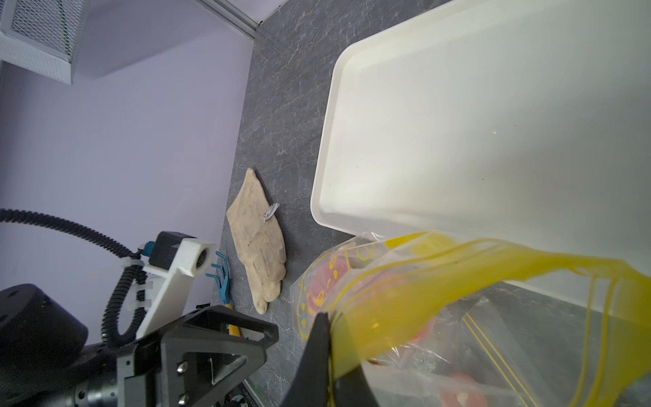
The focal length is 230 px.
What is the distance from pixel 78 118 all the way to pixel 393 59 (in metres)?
0.582

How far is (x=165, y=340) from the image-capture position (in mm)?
155

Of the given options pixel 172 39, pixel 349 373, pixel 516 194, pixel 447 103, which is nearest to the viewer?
pixel 349 373

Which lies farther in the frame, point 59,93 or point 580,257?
point 59,93

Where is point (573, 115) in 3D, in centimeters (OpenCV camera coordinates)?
(17.5, -5.4, 16.1)

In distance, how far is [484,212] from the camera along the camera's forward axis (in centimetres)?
19.1

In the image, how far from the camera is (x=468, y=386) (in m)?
0.176

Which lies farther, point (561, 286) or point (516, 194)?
point (516, 194)

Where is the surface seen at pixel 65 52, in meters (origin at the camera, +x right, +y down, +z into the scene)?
(-0.365, -0.188, 0.317)

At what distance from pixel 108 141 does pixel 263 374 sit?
0.519 metres

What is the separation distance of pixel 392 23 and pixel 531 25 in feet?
0.507

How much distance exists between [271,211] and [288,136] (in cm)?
13.2

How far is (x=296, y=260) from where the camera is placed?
14.15 inches

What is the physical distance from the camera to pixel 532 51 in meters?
0.182

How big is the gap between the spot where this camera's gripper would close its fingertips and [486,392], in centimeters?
16.6

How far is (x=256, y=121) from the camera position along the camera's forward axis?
0.521m

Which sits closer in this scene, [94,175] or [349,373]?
[349,373]

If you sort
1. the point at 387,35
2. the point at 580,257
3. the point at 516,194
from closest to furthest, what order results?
the point at 580,257 → the point at 516,194 → the point at 387,35

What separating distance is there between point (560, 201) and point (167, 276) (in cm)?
29.3

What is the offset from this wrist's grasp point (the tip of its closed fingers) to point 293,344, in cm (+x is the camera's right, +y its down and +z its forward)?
(-5.0, 15.1, 24.0)

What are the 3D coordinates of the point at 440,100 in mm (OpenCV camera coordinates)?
(114, -92, 229)

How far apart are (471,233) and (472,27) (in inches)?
7.10

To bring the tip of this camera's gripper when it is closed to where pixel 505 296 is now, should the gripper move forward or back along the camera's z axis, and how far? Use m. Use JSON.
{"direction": "forward", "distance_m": 0.083}

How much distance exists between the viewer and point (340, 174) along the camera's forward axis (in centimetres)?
31.0

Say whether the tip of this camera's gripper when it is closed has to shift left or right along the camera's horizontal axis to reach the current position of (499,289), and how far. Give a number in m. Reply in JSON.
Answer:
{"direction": "right", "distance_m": 0.137}

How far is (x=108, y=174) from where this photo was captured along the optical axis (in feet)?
1.532

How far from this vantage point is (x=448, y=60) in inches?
9.01
